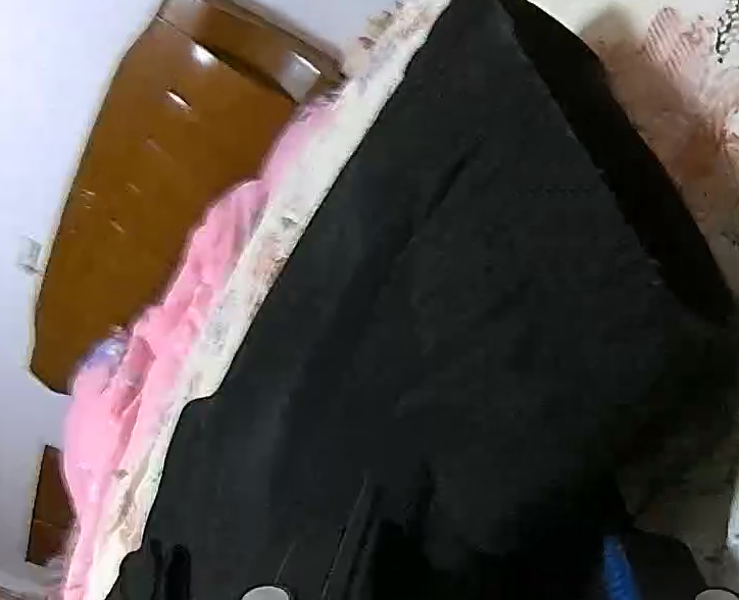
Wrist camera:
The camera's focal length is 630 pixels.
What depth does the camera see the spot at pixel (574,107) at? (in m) About 0.12 m from the camera.
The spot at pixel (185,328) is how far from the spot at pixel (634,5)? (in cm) About 140 cm.
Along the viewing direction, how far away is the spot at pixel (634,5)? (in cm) I'd estimate 17 cm.
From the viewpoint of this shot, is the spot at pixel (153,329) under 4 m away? yes
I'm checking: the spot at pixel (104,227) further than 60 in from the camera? yes
